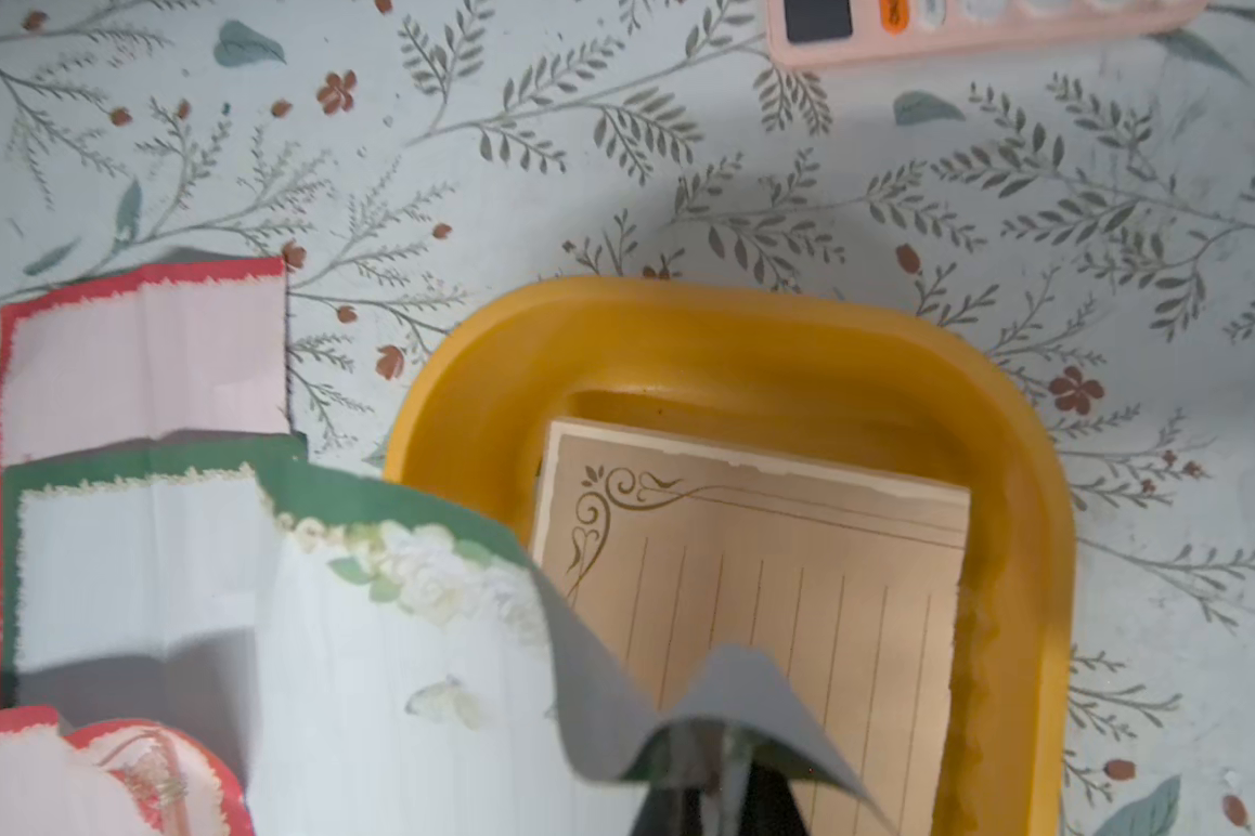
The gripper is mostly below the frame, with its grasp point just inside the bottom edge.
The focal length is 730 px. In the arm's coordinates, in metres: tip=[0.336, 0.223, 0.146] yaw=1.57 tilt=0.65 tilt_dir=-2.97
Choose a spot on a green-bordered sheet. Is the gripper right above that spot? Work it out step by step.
Green-bordered sheet: pixel (416, 714)
Going straight down, the gripper lands at: (733, 812)
Error right in the image ≈ -0.051 m
Error up in the image ≈ 0.008 m
Image right, in the arm's axes = (cos(yaw), sin(yaw)) = (cos(1.57), sin(1.57)) = (0.001, 1.000)
Image up, in the arm's axes = (-sin(yaw), cos(yaw)) = (-1.000, 0.001)
Move = error right · image right + error up · image up = -0.051 · (0.001, 1.000) + 0.008 · (-1.000, 0.001) = (-0.008, -0.051) m
Target = tip + move = (0.336, 0.223) + (-0.008, -0.051) = (0.328, 0.172) m
Length of the move = √((-0.008)² + (-0.051)²) = 0.052 m
Lined up (within 0.02 m)? 0.052 ≥ 0.02, so no
